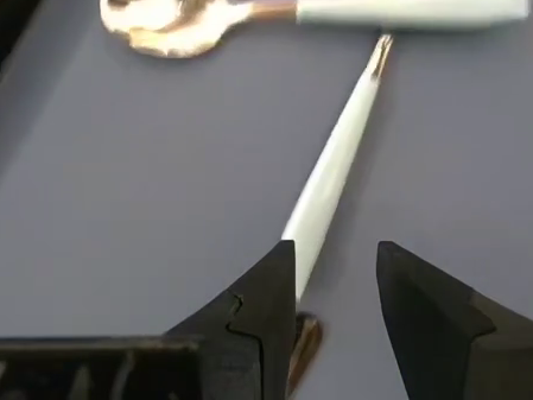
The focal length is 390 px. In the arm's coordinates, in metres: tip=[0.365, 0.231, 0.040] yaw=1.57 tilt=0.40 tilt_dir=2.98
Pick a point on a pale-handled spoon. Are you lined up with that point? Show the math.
Pale-handled spoon: pixel (329, 167)
Where the gripper would land: (324, 245)
Error right in the image: about 0.002 m
Error up in the image: about 0.029 m
Image right, in the arm's axes = (cos(yaw), sin(yaw)) = (cos(1.57), sin(1.57)) = (0.001, 1.000)
Image up, in the arm's axes = (-sin(yaw), cos(yaw)) = (-1.000, 0.001)
Move = error right * image right + error up * image up = 0.002 * (0.001, 1.000) + 0.029 * (-1.000, 0.001) = (-0.029, 0.002) m
Target = tip + move = (0.365, 0.231) + (-0.029, 0.002) = (0.336, 0.233) m
Length of the move = sqrt((-0.029)^2 + 0.002^2) = 0.029 m
Lined up (within 0.02 m)? 0.029 >= 0.02, so no
